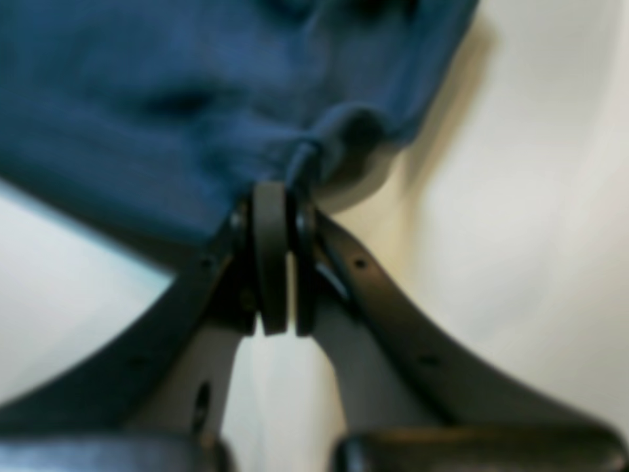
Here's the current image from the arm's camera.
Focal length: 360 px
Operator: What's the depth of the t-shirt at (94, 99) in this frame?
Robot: approx. 15.5 cm
